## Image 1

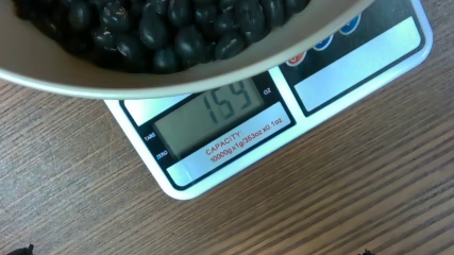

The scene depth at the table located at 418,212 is 195 millimetres.
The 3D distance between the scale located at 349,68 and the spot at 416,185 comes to 79 millimetres.
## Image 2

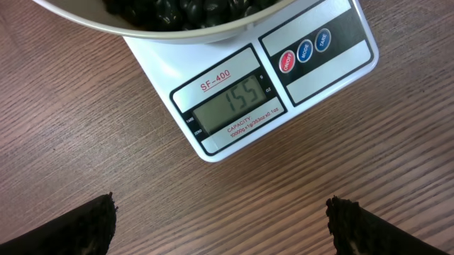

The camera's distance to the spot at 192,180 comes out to 190 millimetres.
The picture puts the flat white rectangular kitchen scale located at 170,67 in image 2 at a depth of 158 millimetres.
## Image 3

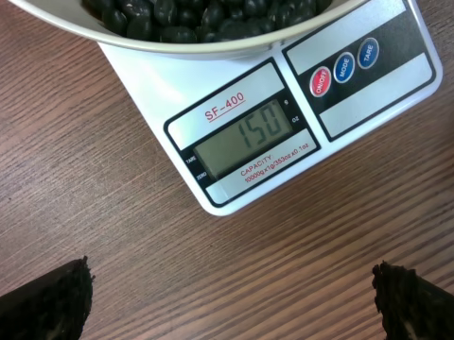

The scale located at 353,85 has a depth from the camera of 160 millimetres.
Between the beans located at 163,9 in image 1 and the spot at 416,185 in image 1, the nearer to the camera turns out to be the beans located at 163,9 in image 1.
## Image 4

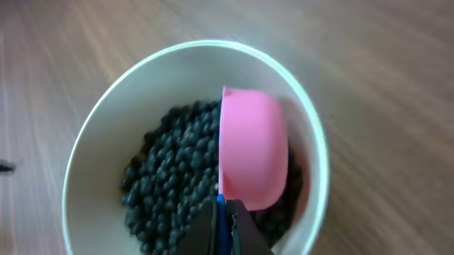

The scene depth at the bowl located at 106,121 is 181 millimetres.
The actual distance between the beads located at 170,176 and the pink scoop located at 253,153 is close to 91 millimetres.
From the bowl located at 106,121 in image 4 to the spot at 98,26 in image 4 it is 286 millimetres.
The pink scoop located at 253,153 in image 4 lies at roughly 117 millimetres from the camera.
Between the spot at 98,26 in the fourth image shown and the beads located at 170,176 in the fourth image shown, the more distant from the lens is the spot at 98,26 in the fourth image shown.
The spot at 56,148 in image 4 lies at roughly 323 millimetres from the camera.
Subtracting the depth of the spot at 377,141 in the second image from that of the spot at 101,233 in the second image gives -102 millimetres.
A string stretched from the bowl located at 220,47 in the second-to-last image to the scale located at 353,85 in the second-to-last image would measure 107 millimetres.
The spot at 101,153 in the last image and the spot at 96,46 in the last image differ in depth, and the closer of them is the spot at 101,153 in the last image.
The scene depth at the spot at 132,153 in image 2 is 188 millimetres.
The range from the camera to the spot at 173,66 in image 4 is 172 millimetres.
